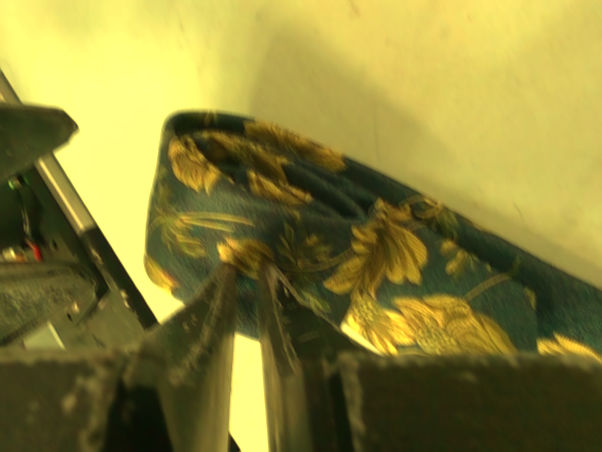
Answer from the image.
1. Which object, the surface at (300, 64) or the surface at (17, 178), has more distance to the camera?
surface at (17, 178)
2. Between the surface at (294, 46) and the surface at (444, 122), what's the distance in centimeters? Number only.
6.0
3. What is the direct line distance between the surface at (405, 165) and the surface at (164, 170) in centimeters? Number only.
8.0
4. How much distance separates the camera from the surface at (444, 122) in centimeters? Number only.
14.6
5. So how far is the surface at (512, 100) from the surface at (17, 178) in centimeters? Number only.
30.6
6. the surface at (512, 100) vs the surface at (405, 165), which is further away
surface at (405, 165)
